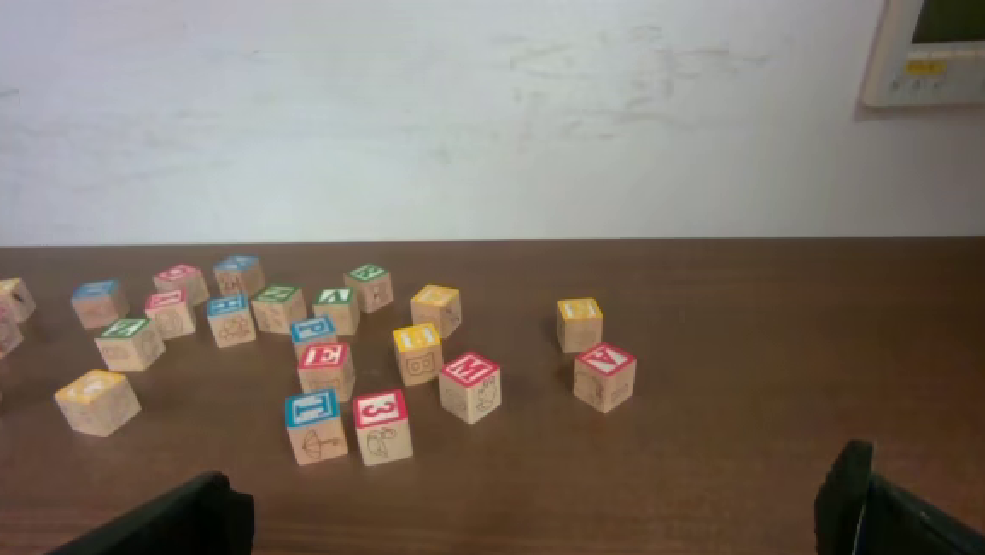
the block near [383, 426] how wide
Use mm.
30 mm
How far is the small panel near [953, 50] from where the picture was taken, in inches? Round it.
20 in
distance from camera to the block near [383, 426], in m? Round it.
0.32 m
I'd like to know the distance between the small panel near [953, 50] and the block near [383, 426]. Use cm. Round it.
61 cm
